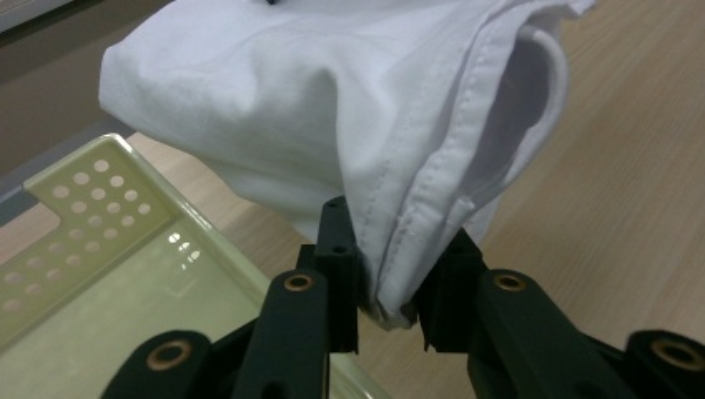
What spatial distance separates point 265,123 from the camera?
0.103 m

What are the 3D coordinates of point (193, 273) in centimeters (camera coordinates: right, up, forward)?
(-11.4, -5.3, 25.9)

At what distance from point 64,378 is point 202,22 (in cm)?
23.2

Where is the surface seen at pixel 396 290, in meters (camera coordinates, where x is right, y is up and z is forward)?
(0.010, -0.019, 0.078)

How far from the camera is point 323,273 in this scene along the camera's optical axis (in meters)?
0.077

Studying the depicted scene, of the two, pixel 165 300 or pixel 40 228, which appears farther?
pixel 40 228

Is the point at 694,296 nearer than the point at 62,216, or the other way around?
the point at 694,296

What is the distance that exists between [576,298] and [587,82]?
0.201 meters

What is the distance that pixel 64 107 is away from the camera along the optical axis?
128.2cm

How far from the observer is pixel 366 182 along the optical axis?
7.8 cm

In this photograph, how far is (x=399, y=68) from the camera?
0.080 m

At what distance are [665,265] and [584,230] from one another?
4.0cm

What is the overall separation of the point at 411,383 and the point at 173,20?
8.67 inches

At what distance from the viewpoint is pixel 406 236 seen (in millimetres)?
74

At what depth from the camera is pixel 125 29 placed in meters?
1.297

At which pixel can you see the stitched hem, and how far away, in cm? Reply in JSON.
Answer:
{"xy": [399, 241], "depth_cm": 7.5}

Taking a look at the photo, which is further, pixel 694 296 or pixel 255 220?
pixel 255 220

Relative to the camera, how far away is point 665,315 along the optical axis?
0.173m

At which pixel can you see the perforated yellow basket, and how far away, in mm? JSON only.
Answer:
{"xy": [100, 250], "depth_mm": 274}
